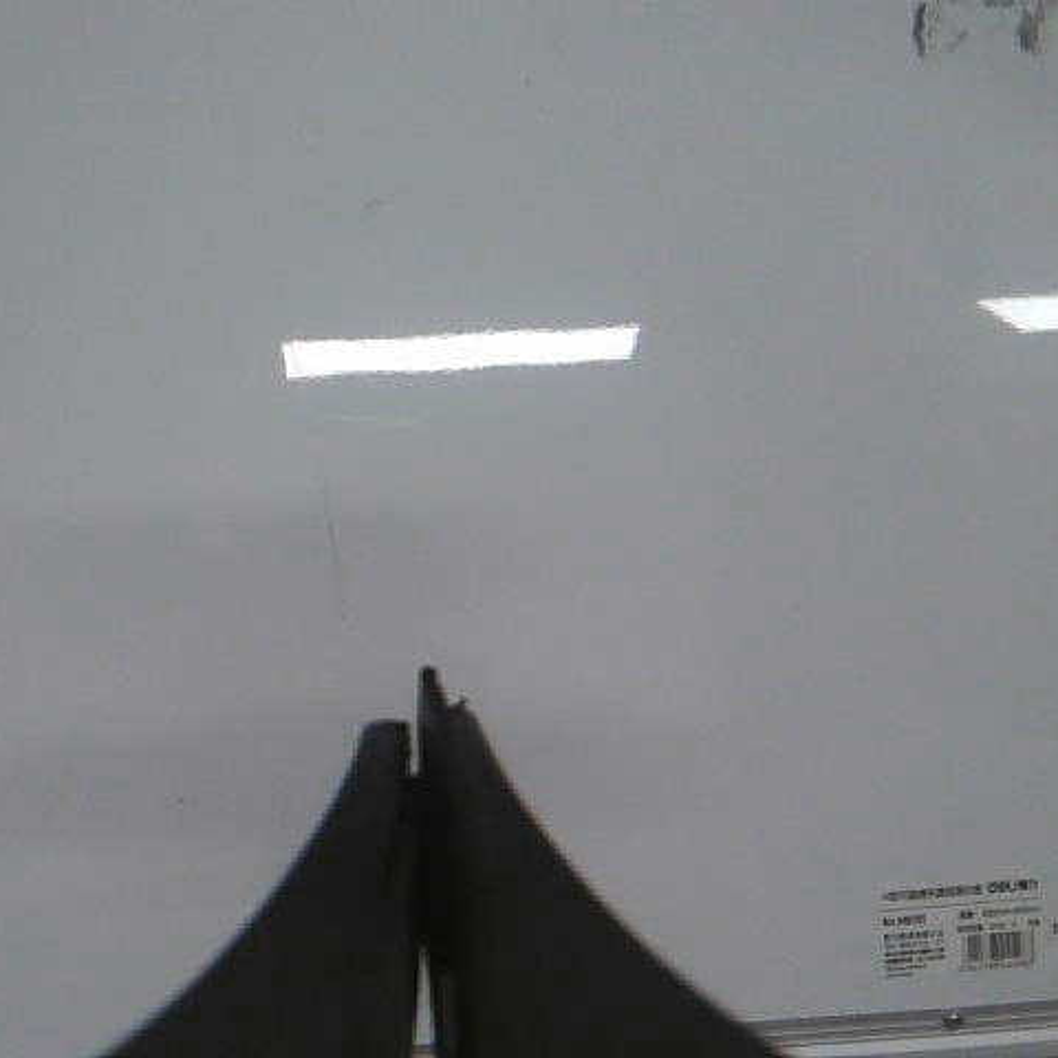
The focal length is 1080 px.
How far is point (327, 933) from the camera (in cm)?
7.5
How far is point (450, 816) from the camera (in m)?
0.090
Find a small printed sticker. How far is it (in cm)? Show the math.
Pixel: (968, 926)
Edge pixels: (882, 935), (1044, 920)
Size in the image = √((1044 - 882)² + (935 - 920)²) = 163 px
Actual size ≈ 4.9 cm
Depth = focal length × actual size / size in the image = 1080 × 4.9 / 163 = 32.5 cm
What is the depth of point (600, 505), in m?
0.308
